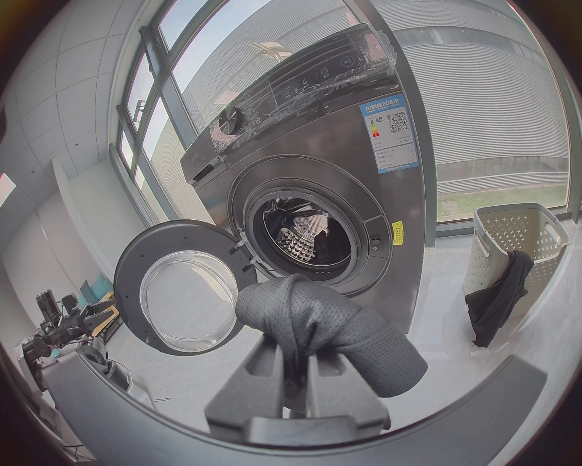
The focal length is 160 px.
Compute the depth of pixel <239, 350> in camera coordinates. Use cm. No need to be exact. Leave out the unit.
68
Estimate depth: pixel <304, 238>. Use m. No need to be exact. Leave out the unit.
0.72
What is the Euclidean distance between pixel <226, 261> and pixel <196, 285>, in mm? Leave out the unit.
113
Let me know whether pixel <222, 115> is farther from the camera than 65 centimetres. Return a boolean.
False
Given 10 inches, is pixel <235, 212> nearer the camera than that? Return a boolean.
False
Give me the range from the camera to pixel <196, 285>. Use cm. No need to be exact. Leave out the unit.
40
